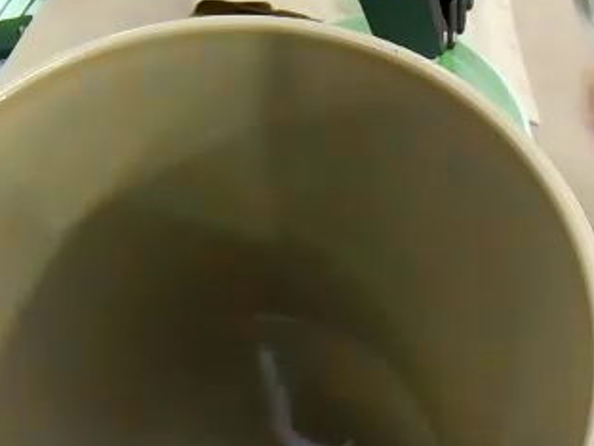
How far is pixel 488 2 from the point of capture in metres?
0.780

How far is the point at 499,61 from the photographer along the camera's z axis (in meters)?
0.709

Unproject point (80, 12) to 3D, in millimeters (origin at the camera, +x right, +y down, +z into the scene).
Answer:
(-202, -206, 620)

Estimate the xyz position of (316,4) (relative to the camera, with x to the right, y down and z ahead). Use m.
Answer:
(0.023, -0.224, 0.687)

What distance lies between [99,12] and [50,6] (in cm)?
4.9

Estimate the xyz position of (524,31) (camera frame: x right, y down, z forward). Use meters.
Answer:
(0.271, -0.231, 0.774)

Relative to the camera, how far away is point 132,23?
2.044 ft

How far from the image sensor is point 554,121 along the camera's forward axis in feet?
2.248

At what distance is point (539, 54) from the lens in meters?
0.752

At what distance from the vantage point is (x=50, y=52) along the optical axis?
1.894 ft

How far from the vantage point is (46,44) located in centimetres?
58.3

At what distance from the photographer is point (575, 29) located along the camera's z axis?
81.4 centimetres

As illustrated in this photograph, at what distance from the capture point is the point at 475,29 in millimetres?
727
